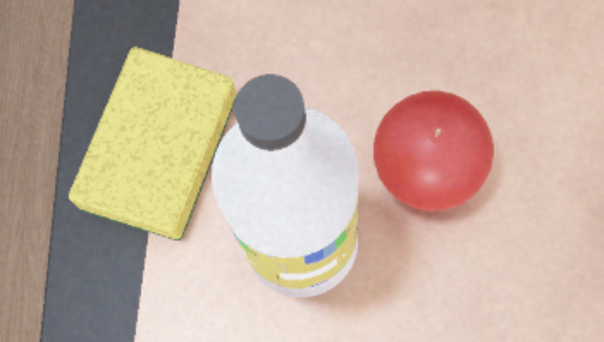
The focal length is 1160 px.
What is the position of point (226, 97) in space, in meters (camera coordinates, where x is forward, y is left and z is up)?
(0.788, 0.050, 0.050)

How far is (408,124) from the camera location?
73.8cm

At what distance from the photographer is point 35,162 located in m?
1.50

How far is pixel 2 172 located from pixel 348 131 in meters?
0.79

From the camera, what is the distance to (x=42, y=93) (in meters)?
1.52

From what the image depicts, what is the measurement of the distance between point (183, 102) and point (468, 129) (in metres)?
0.19

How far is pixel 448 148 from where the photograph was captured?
2.395 ft

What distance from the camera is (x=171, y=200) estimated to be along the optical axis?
0.77 metres

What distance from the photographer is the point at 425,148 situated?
73.1 cm

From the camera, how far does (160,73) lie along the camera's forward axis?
0.79 meters

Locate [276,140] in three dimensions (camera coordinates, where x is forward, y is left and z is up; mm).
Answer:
(500, 11, 13)

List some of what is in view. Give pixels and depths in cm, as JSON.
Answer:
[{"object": "sponge", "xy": [155, 145], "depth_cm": 78.0}]

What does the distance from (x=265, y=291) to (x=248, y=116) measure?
0.30 meters

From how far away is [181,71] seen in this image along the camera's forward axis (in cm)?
79.2
